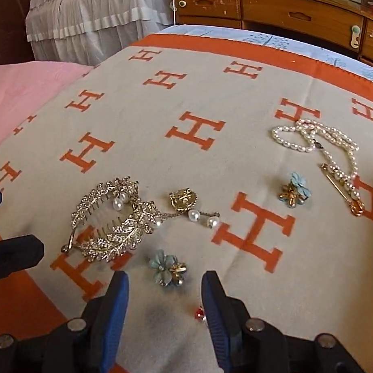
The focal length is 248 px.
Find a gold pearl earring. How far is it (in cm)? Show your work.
Position in the image: (188, 203)
Edge pixels: (171, 205), (196, 196)
Apparent size = √((196 - 171)² + (205 - 196)²) = 27 px
Actual size ≈ 1.9 cm
Distance from the camera = focal length · actual size / apparent size = 248 · 1.9 / 27 = 17.5 cm
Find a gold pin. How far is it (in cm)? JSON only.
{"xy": [342, 187], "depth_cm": 15.9}
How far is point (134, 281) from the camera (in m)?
0.151
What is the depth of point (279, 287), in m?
0.132
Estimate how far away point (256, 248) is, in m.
0.148
